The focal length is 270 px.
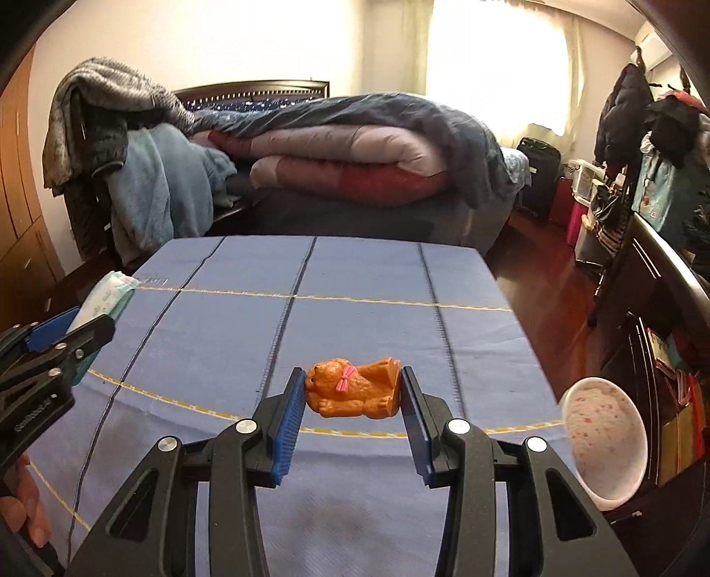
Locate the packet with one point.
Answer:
(106, 292)

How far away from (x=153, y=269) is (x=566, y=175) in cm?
301.6

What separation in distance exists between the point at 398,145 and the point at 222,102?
2043 mm

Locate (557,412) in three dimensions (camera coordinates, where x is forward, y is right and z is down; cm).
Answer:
(18.9, 19.7, 10.2)

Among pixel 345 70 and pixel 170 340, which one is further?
pixel 345 70

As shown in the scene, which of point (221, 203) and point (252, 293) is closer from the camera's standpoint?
point (252, 293)

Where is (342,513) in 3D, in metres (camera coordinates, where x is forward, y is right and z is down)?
(0.141, -0.006, 0.138)

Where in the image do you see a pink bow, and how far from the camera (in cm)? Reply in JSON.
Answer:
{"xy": [343, 380], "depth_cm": 10.8}

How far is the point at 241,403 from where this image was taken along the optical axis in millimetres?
204

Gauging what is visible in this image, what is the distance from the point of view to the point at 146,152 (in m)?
0.448

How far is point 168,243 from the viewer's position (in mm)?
438

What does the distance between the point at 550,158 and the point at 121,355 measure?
9.617ft

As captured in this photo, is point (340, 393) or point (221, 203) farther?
point (221, 203)

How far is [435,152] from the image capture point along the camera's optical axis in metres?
0.421

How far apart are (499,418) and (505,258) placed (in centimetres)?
156.0

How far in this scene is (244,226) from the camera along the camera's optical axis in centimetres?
78.2

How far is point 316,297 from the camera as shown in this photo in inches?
12.35

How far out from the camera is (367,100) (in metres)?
0.475

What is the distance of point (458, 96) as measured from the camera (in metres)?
2.131
